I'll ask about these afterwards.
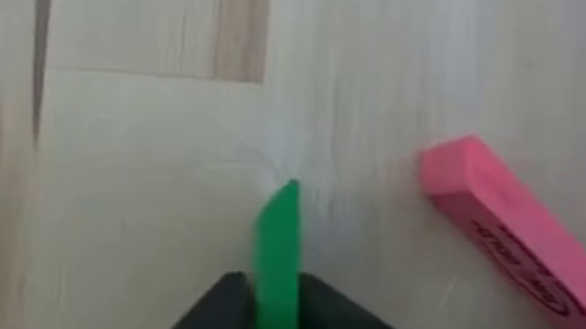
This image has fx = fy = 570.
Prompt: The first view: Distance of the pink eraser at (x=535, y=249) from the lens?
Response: Around 10.3 cm

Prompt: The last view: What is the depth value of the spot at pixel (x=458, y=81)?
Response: Around 12.2 cm

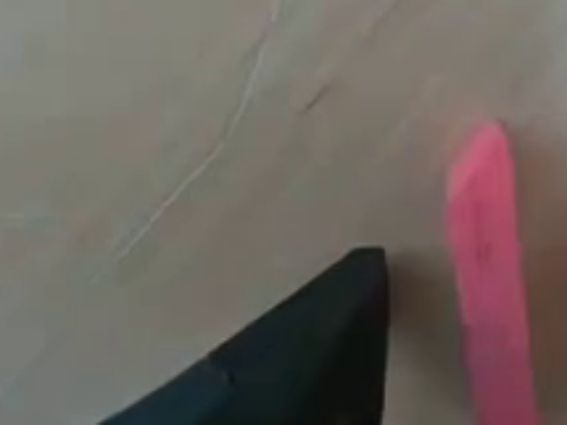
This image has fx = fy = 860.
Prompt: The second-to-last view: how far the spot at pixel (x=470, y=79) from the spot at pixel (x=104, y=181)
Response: Around 7.7 cm

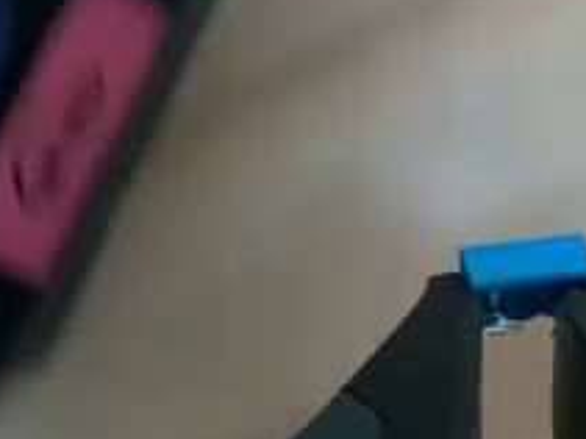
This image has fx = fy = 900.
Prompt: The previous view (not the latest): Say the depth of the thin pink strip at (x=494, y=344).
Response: Around 9.5 cm

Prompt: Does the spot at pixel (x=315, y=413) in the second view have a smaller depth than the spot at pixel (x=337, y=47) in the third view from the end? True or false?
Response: True

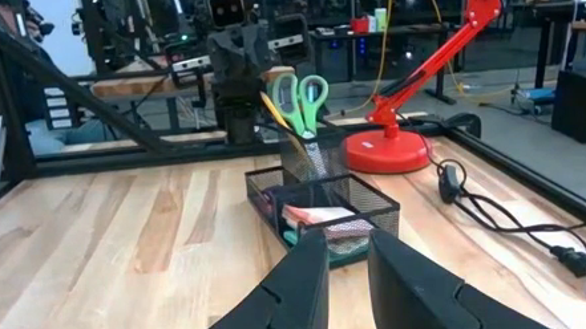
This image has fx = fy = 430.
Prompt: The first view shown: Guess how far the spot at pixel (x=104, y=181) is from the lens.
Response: Around 10.7 cm

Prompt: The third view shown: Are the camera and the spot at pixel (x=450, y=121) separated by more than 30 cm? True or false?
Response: False

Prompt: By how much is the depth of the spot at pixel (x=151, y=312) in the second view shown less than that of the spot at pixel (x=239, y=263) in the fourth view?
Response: 32.0 cm

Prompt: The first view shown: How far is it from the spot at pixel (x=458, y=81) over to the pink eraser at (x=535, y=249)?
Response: Around 3.8 cm

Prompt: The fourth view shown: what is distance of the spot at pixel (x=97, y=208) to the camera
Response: Around 58.9 cm

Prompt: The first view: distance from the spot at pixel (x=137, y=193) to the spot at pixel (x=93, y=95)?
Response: Around 2.1 cm

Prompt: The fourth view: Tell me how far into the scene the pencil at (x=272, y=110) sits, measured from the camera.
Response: Around 55.6 cm

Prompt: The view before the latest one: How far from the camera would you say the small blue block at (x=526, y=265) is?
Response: Around 10.3 cm

